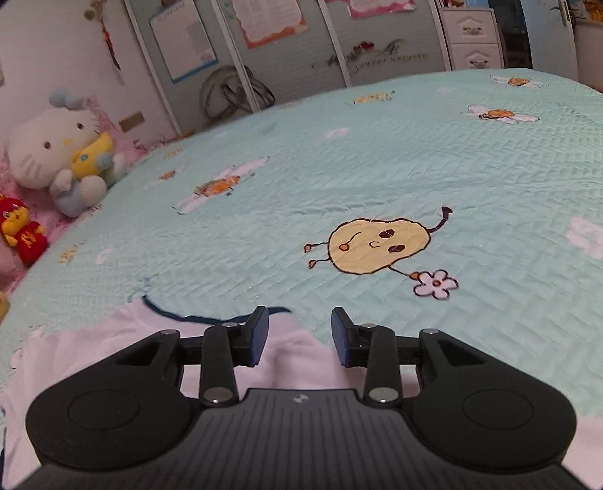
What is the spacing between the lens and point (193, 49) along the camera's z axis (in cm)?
154.7

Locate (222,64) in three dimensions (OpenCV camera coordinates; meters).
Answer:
(-0.564, -1.285, 1.620)

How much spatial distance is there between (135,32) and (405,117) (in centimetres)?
229.8

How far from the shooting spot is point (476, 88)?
20.27 inches

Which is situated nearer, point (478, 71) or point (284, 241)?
point (284, 241)

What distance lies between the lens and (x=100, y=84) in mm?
1254

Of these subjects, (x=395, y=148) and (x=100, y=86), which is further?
(x=100, y=86)

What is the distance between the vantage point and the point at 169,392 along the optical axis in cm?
5.6

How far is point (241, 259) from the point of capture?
0.913 ft

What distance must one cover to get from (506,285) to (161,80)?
240.2cm

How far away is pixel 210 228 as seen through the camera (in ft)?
1.16

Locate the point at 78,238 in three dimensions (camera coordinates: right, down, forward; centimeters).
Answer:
(-62.6, -2.5, 60.3)

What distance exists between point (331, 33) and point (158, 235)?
1.70 metres

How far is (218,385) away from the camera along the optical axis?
0.201 feet

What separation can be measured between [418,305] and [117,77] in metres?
2.21

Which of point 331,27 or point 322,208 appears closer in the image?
point 322,208

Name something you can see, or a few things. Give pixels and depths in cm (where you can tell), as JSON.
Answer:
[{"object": "white plush cat", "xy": [56, 151]}, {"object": "small red-and-yellow plush bear", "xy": [22, 230]}, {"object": "white shirt", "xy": [297, 362], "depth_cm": 16.7}]

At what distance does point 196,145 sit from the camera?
2.868 feet
